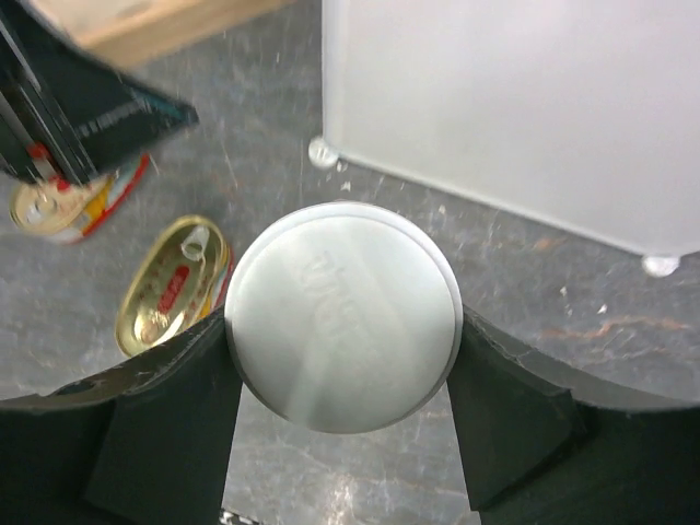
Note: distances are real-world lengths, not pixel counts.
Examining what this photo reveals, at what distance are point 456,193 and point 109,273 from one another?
38.5 cm

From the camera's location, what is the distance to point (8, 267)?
17.40 inches

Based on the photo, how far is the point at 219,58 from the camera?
50.9 cm

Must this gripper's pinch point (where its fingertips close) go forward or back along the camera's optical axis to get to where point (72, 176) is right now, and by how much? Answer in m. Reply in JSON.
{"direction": "forward", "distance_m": 0.062}

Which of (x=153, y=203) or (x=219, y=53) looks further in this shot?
(x=219, y=53)

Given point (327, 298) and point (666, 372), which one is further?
point (666, 372)

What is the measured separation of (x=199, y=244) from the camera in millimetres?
418

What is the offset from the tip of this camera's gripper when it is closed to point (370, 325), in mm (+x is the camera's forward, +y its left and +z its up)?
(-35, -7, 0)

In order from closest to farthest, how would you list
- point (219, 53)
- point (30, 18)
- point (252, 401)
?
point (30, 18) < point (252, 401) < point (219, 53)

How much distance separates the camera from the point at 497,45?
0.27m

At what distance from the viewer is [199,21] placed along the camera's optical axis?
1.603 feet

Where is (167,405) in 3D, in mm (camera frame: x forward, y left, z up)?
(82, 35, -27)

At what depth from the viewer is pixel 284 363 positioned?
0.383 feet

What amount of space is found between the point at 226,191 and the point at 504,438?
0.43 m

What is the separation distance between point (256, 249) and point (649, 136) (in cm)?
31.7

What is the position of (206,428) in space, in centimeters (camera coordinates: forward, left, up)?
(10.4, 3.5, -4.0)

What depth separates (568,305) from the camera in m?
0.47

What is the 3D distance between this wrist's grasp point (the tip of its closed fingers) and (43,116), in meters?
0.17

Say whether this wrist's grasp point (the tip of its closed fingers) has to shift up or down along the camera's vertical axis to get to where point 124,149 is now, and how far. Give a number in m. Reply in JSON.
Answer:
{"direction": "up", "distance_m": 0.079}

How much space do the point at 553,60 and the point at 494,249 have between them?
0.24m

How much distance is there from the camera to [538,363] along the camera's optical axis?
0.09 metres

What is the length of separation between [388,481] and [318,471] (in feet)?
0.23

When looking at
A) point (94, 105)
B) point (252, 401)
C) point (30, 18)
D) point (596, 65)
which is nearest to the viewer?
point (30, 18)

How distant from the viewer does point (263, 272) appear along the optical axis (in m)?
0.11

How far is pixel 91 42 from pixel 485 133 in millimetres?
416

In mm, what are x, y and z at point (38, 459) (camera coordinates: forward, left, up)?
(52, 38, -24)

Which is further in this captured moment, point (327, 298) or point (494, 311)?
point (494, 311)
